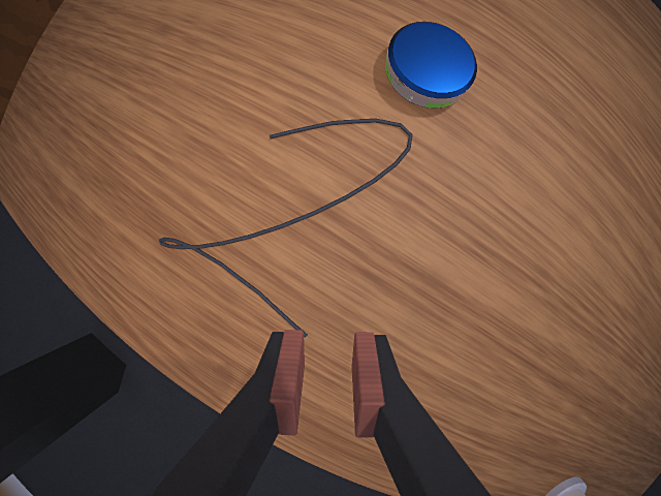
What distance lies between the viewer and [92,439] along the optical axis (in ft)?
3.97

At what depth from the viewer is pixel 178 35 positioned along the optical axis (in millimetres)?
278

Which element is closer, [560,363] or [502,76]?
[502,76]

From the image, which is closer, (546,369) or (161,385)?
(546,369)

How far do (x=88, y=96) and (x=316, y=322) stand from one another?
0.41 meters

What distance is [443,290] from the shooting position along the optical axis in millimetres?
285

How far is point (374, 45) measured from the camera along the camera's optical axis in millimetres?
267

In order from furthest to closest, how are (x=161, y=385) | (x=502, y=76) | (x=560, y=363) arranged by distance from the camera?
(x=161, y=385)
(x=560, y=363)
(x=502, y=76)

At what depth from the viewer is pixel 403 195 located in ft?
0.92

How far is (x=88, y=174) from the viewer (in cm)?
30.1

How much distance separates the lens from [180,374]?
12.39 inches

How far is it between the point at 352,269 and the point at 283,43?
242 mm

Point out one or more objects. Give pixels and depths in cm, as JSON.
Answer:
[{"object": "can", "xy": [430, 64], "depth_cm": 23.3}]

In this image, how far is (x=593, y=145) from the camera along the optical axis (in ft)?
0.84

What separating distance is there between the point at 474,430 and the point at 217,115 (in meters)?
0.45

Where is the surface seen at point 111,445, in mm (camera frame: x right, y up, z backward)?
(-1240, -1117, -1197)

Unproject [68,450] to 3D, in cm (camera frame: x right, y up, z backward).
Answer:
(-178.5, -137.6, -125.9)

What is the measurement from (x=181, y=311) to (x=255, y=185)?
6.22 inches
